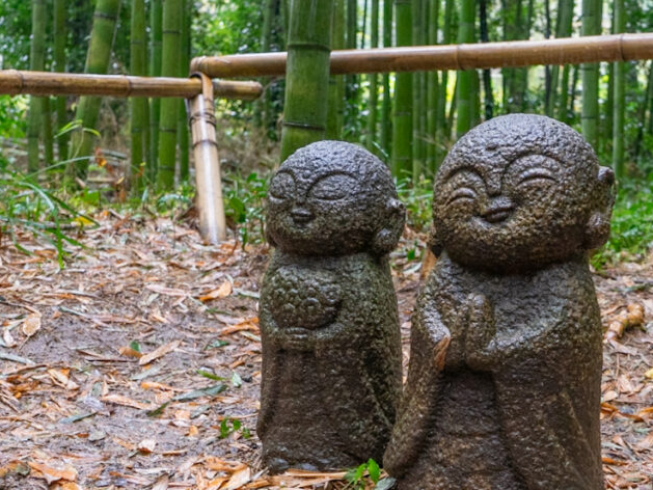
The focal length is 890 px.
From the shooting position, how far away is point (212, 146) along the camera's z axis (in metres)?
4.41

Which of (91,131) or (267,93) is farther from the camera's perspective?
(267,93)

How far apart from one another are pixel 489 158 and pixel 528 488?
2.35 feet

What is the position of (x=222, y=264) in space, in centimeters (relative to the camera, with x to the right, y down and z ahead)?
(-46, 9, 403)

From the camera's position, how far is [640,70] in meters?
11.1

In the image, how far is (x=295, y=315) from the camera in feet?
7.42

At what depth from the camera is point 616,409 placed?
2730mm

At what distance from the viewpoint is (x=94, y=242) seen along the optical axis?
422 cm

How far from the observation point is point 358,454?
2.30 m

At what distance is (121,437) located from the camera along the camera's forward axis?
8.63 ft

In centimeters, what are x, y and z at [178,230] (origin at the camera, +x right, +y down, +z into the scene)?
(-73, -7, 448)

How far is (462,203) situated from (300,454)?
84 centimetres

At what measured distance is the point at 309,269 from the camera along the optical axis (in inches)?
89.5

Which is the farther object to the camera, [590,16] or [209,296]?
[590,16]

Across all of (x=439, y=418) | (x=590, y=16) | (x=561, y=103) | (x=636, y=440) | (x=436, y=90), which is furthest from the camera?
(x=561, y=103)

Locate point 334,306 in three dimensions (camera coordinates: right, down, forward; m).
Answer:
(0.02, 0.15, 2.24)

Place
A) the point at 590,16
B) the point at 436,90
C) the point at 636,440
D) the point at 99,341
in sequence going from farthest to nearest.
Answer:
the point at 436,90 → the point at 590,16 → the point at 99,341 → the point at 636,440

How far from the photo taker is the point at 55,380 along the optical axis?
295 cm

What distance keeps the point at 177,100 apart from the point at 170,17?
1.66ft

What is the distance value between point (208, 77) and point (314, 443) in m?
2.62

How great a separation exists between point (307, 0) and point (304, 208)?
1.14m

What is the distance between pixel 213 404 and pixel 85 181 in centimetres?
346

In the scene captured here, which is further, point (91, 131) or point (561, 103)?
point (561, 103)
